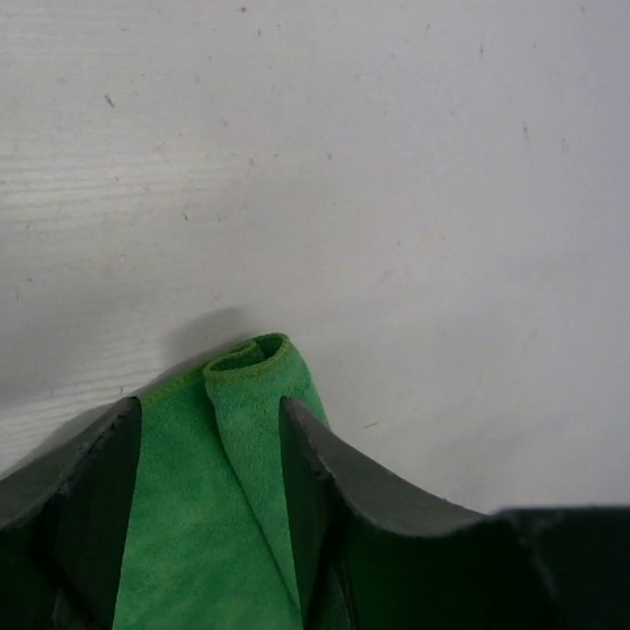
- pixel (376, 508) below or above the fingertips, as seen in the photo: Below.
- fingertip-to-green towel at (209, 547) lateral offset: Left: 0.6 cm.
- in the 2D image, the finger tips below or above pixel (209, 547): Above.
